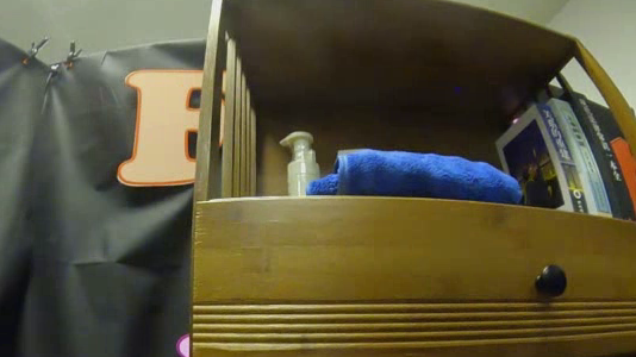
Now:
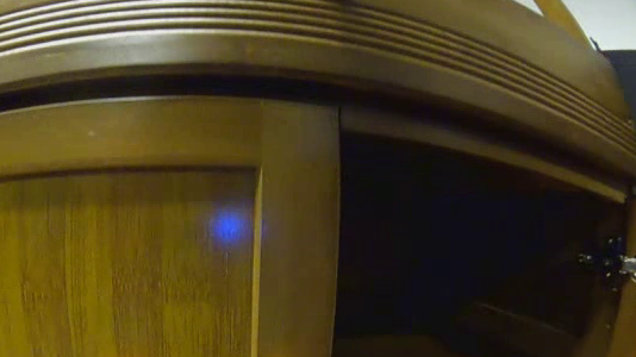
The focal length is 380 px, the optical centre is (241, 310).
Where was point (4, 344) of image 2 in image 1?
out of view
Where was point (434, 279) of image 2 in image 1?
out of view
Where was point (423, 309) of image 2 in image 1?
out of view
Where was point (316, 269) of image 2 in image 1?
out of view
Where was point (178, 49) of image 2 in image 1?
[482, 356]
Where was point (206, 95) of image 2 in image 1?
out of view
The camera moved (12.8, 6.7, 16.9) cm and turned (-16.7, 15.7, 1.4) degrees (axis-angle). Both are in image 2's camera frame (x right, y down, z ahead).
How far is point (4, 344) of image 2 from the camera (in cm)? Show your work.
Match in image 1: out of view, so can't triangulate
Depth by eye: about 13.4 cm
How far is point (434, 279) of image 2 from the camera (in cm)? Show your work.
Match in image 1: out of view, so can't triangulate
Depth by eye: about 45.4 cm
